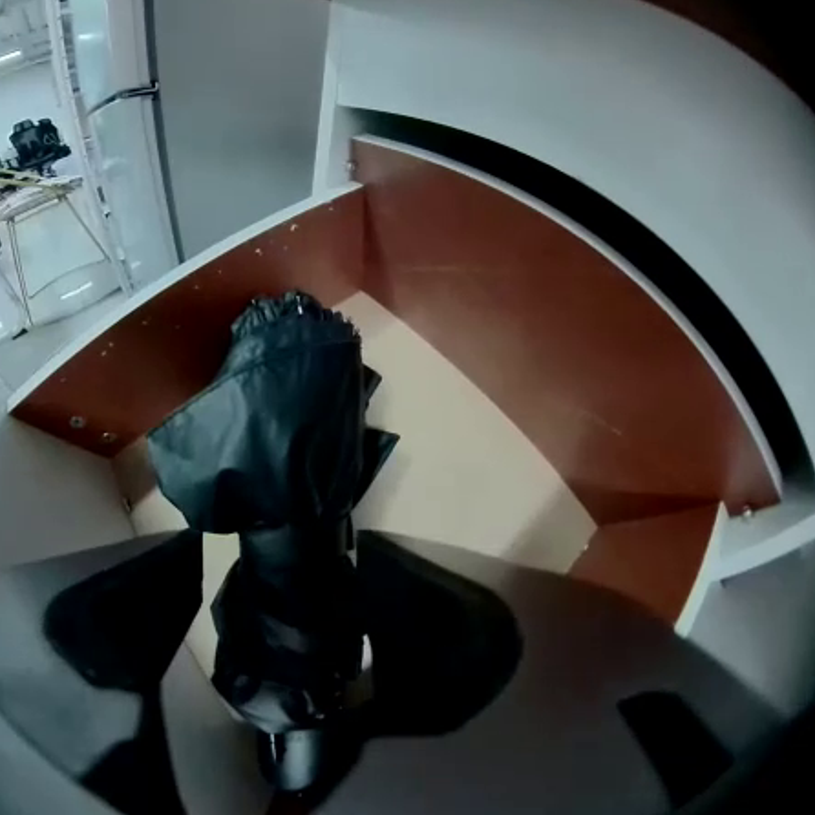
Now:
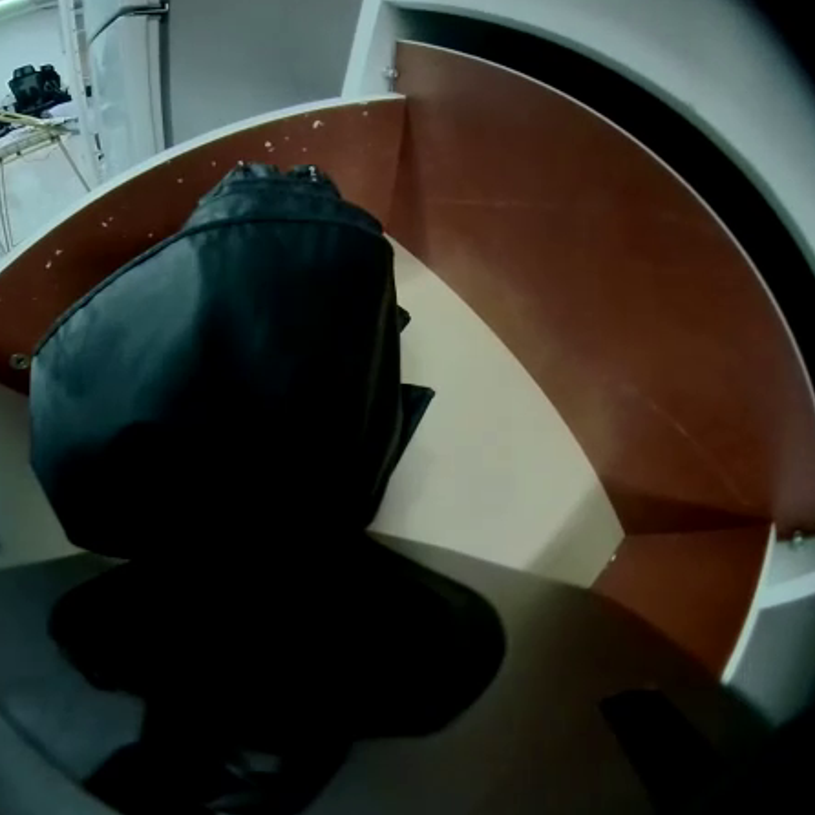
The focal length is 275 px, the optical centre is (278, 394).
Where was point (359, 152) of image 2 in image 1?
[329, 238]
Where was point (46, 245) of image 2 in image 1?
[101, 340]
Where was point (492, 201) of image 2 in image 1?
[438, 267]
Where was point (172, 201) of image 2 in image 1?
[191, 299]
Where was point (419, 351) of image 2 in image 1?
[390, 390]
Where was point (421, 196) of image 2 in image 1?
[385, 262]
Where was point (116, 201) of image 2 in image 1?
[151, 306]
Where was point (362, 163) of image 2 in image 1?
[333, 245]
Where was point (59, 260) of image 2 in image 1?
[111, 349]
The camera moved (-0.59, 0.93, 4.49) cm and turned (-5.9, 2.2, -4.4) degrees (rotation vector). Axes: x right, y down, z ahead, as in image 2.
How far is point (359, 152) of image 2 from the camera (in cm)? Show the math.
Match in image 1: (329, 238)
Lens distortion: too large to triangulate
Estimated depth ~ 11.8 cm
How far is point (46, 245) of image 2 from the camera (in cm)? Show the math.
Match in image 1: (101, 340)
Lens distortion: too large to triangulate
Estimated depth ~ 8.5 cm
